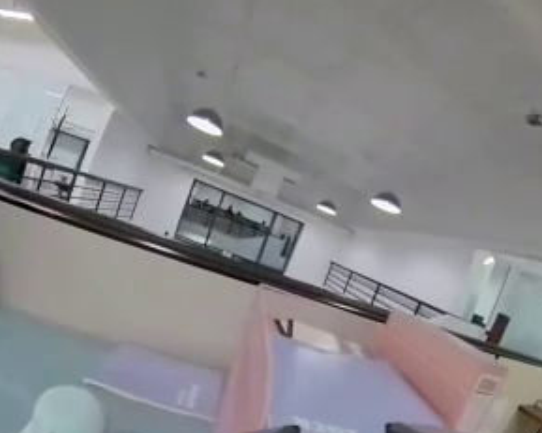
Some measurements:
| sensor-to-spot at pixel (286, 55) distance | 368 cm |
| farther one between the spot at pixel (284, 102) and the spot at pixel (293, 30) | The spot at pixel (284, 102) |
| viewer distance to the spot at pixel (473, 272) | 404 cm |
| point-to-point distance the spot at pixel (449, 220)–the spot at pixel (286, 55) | 366 cm |
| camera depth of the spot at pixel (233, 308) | 67 cm |
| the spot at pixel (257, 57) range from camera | 389 cm |
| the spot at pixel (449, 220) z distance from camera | 434 cm |
